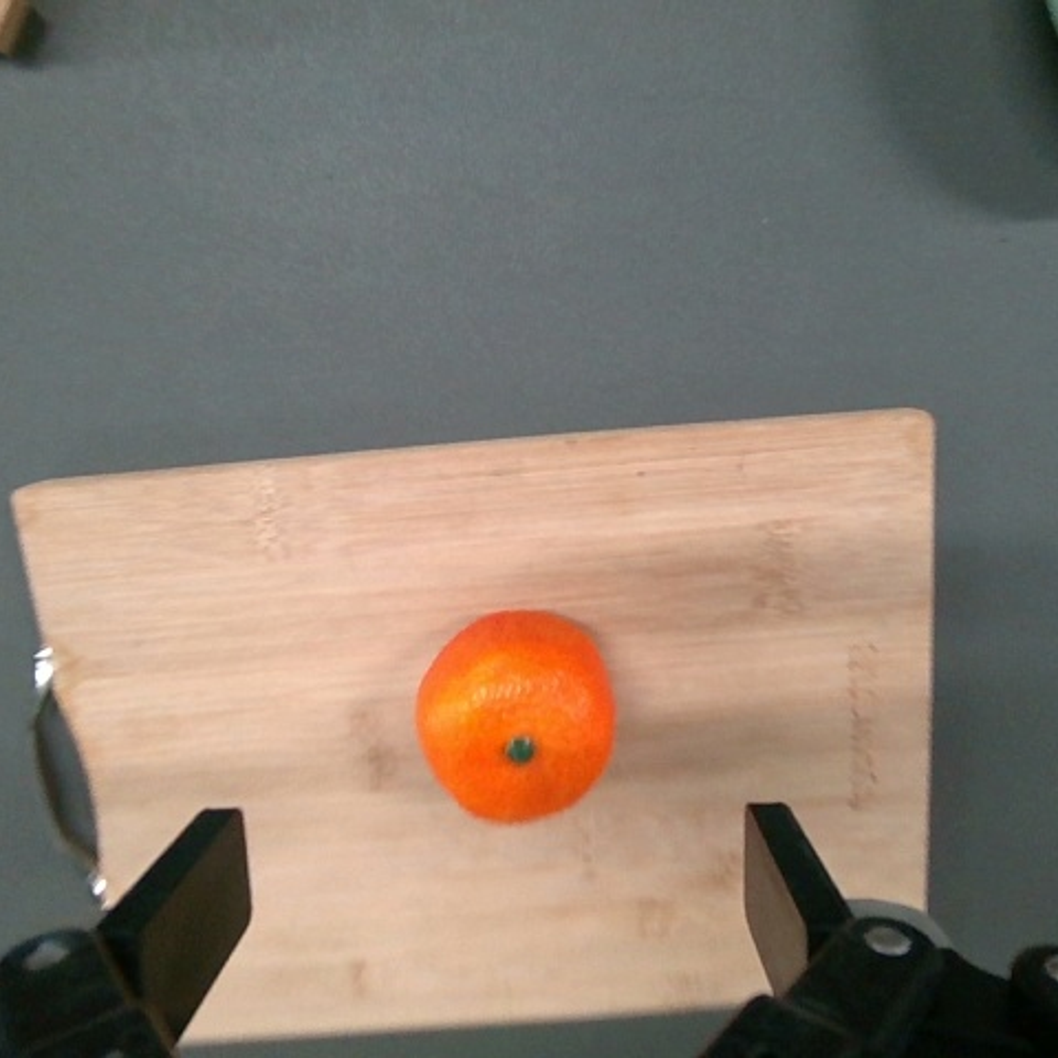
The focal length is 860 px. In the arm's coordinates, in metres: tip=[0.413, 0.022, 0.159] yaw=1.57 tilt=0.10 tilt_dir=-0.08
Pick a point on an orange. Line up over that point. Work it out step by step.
Orange: pixel (514, 717)
Where the gripper would land: (523, 671)
Offset right in the image ≈ -0.003 m
Offset up in the image ≈ -0.013 m
Image right, in the arm's axes = (cos(yaw), sin(yaw)) = (cos(1.57), sin(1.57)) = (0.001, 1.000)
Image up, in the arm's axes = (-sin(yaw), cos(yaw)) = (-1.000, 0.001)
Move = offset right × image right + offset up × image up = -0.003 × (0.001, 1.000) + (-0.013) × (-1.000, 0.001) = (0.013, -0.003) m
New position = tip + move = (0.413, 0.022) + (0.013, -0.003) = (0.426, 0.019) m
Distance to move = √(0.013² + (-0.003)²) = 0.013 m
Already lined up (within 0.02 m)? 0.013 < 0.02, so yes
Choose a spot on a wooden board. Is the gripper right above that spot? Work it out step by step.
Wooden board: pixel (245, 618)
Where the gripper would land: (523, 671)
Offset right in the image ≈ -0.106 m
Offset up in the image ≈ 0.005 m
Image right, in the arm's axes = (cos(yaw), sin(yaw)) = (cos(1.57), sin(1.57)) = (0.001, 1.000)
Image up, in the arm's axes = (-sin(yaw), cos(yaw)) = (-1.000, 0.001)
Move = offset right × image right + offset up × image up = -0.106 × (0.001, 1.000) + 0.005 × (-1.000, 0.001) = (-0.005, -0.106) m
New position = tip + move = (0.413, 0.022) + (-0.005, -0.106) = (0.408, -0.084) m
Distance to move = √((-0.005)² + (-0.106)²) = 0.106 m
Lined up (within 0.02 m)? 0.106 ≥ 0.02, so no
